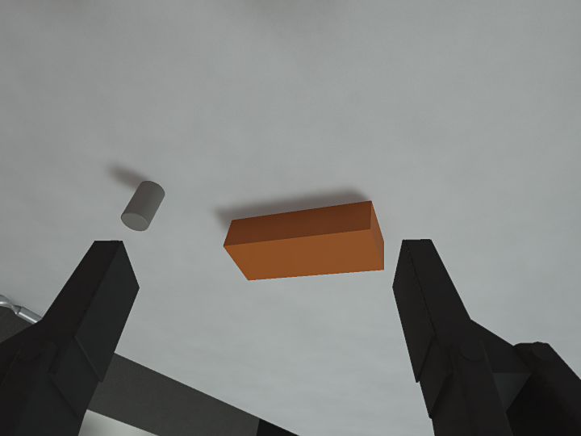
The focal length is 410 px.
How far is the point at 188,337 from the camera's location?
422mm

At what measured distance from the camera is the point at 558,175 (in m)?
0.203

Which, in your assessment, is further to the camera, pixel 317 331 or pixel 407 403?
pixel 407 403

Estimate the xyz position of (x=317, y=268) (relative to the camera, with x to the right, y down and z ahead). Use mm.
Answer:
(17, 32, 256)

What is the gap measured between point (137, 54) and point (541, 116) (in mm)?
187

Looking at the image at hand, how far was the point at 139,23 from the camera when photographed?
0.588 ft

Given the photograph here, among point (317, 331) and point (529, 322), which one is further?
point (317, 331)

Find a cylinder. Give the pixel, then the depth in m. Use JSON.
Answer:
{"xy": [143, 206], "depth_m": 0.240}

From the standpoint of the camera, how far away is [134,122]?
0.221m

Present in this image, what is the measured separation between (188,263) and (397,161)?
184 mm

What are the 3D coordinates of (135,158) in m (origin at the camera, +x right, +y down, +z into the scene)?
(-0.093, -0.035, 0.242)

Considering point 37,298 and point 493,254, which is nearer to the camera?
point 493,254

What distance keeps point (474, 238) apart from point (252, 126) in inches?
5.86

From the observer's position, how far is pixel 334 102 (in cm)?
19.3

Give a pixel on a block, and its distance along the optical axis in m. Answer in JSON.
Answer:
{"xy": [307, 242], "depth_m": 0.238}

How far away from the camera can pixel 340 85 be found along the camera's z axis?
18.6cm

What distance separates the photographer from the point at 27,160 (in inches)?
10.15

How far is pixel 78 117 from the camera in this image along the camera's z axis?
225 millimetres

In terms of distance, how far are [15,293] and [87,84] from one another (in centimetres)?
30.2
